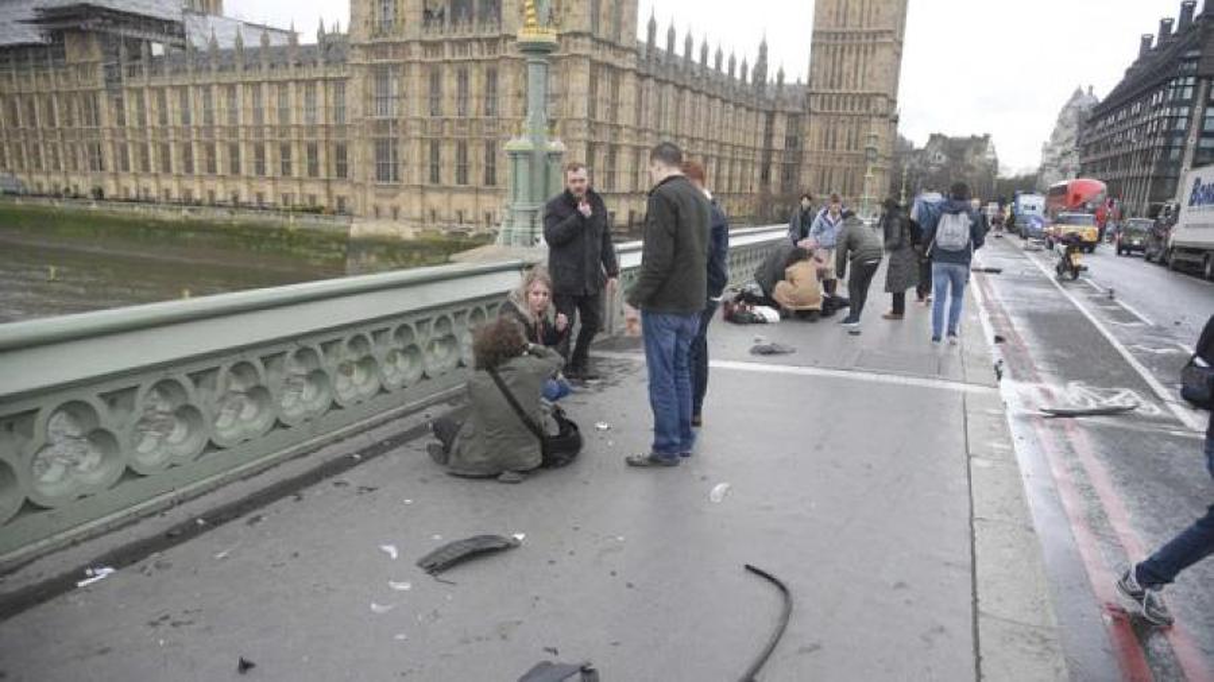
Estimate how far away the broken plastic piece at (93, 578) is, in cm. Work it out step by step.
Opposite edges: (76, 584), (115, 568)
True span: about 18.9 cm
Apparent span = sqrt((115 - 76)^2 + (584 - 568)^2) = 42 px
Focal length: about 780 px
Depth = focal length * true span / apparent span = 780 * 18.9 / 42 = 351.0 cm
